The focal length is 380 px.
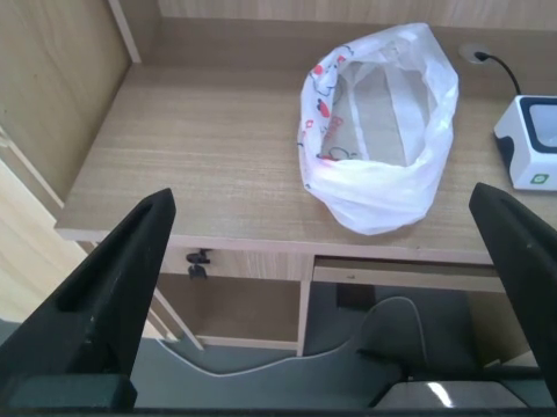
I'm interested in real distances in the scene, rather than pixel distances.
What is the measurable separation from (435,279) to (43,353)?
0.55 m

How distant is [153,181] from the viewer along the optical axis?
50.0 centimetres

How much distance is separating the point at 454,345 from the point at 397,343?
16.3 cm

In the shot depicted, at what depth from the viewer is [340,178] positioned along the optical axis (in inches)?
15.67

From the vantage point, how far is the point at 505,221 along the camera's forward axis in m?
0.11

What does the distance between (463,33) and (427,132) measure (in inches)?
13.15

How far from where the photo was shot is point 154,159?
1.711 feet

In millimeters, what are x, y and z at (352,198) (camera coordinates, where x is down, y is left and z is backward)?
(-10, -80, -409)

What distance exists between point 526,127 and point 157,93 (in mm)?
524

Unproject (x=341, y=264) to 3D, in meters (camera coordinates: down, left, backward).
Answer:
(0.081, -0.091, -0.538)

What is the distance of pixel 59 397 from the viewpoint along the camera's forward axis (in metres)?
0.06

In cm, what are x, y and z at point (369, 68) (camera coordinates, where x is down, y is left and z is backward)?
(-21.9, -14.4, -59.6)

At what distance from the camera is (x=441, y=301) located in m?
1.14

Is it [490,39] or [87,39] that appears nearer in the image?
[87,39]

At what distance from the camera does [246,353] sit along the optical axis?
3.512ft

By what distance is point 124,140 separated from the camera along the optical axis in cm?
54.1

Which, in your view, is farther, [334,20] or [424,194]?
[334,20]

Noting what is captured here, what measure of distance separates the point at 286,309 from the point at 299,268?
1.684 ft

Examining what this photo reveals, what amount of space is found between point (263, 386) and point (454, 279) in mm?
682

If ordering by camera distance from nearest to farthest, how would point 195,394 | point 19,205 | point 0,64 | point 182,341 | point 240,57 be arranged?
1. point 0,64
2. point 19,205
3. point 240,57
4. point 195,394
5. point 182,341

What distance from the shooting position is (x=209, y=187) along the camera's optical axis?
0.49 metres

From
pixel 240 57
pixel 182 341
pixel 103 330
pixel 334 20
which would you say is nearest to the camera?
pixel 103 330

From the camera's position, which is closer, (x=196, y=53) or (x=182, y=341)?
(x=196, y=53)
